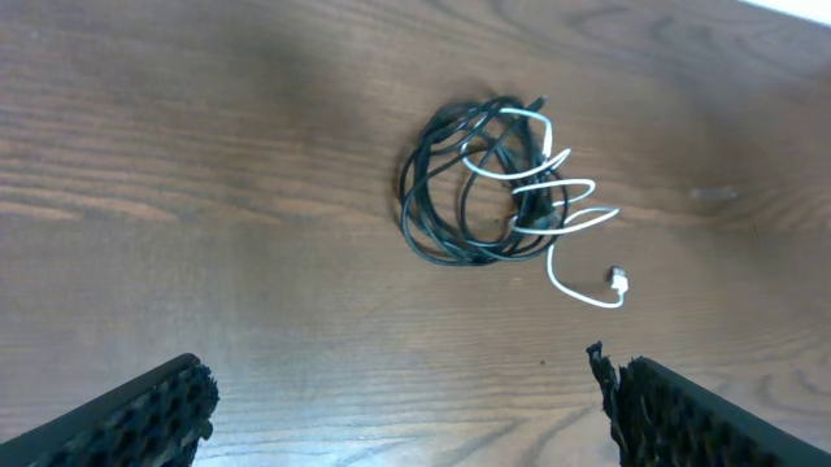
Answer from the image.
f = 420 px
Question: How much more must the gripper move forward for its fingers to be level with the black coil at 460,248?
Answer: 25.8 cm

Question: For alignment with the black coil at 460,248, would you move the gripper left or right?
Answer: right

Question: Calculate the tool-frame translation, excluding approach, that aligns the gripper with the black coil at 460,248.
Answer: 3.6 cm right, 10.3 cm down

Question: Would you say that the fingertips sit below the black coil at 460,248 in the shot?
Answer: yes

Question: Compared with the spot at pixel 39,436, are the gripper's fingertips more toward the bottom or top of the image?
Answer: top

